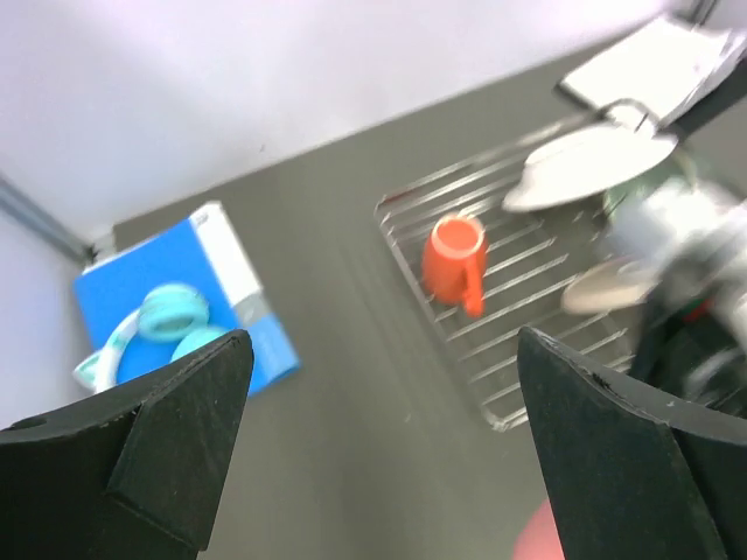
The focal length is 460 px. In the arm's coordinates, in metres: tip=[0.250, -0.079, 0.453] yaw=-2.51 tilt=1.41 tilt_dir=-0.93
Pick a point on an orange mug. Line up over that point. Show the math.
Orange mug: pixel (455, 256)
Going straight down, the gripper lands at: (416, 490)
Error right in the picture ≈ 0.056 m
Error up in the picture ≈ 0.225 m
Picture right, in the arm's axes = (cos(yaw), sin(yaw)) = (cos(-2.51), sin(-2.51)) = (-0.807, -0.590)
Picture up, in the arm's axes = (-sin(yaw), cos(yaw)) = (0.590, -0.807)
Move = error right × picture right + error up × picture up = 0.056 × (-0.807, -0.590) + 0.225 × (0.590, -0.807) = (0.088, -0.215) m
Goal = tip + move = (0.250, -0.079) + (0.088, -0.215) = (0.338, -0.294) m
Length of the move = √(0.088² + (-0.215)²) = 0.232 m
Already lined up (within 0.02 m)? 0.232 ≥ 0.02, so no
